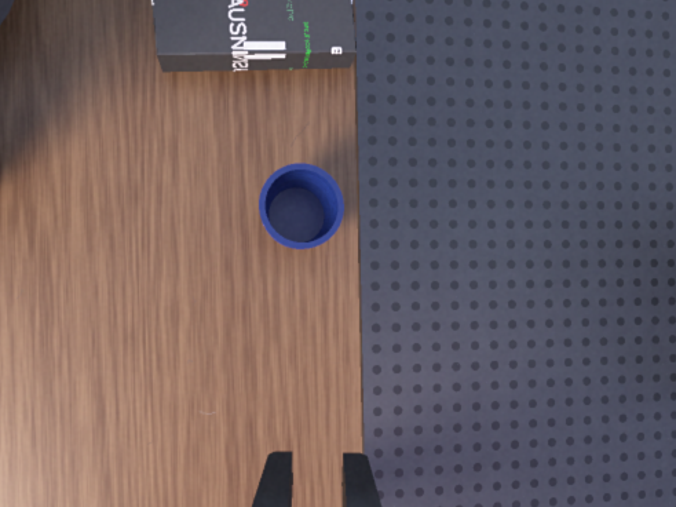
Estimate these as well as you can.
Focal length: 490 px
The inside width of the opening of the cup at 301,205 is 4.0 centimeters.
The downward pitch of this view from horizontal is 78 degrees.
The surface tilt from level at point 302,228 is 0 degrees.
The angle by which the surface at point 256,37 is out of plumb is 90 degrees.
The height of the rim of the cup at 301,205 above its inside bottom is 2.8 centimeters.
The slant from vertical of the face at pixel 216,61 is 1 degree.
